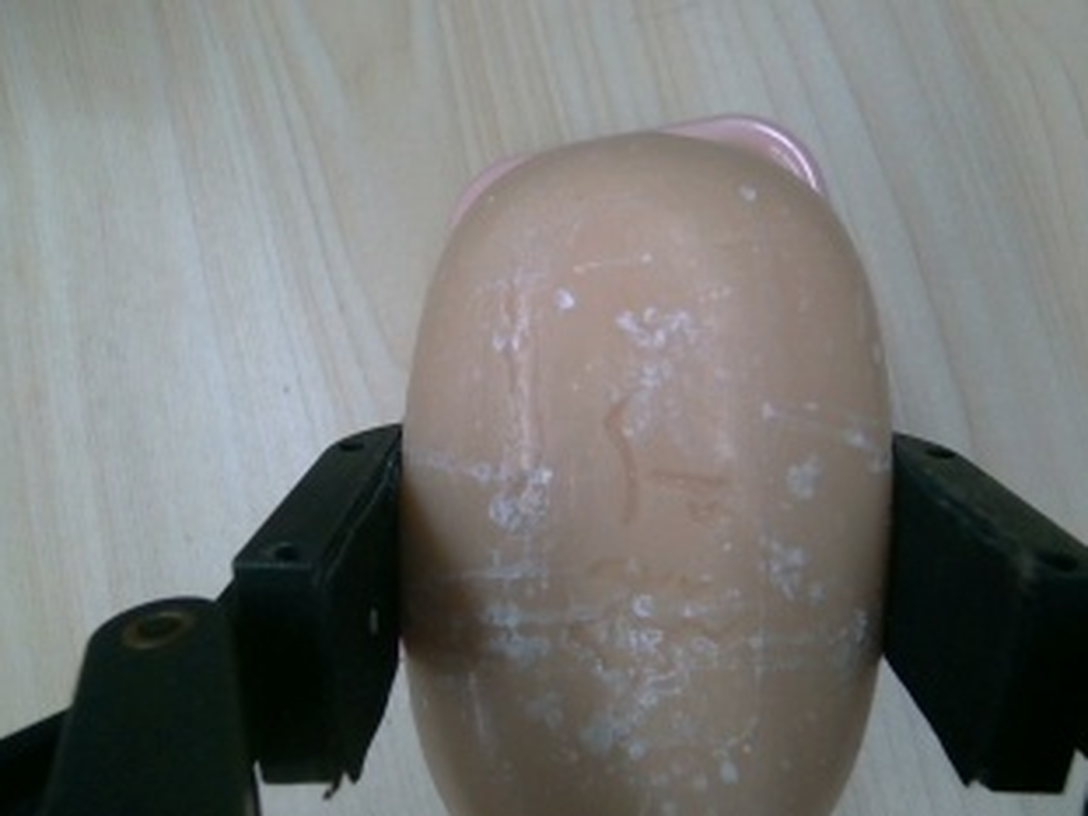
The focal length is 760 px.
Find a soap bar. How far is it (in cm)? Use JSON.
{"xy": [645, 485], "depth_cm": 6.7}
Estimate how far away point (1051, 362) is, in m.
0.19
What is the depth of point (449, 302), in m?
0.08
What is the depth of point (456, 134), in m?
0.21
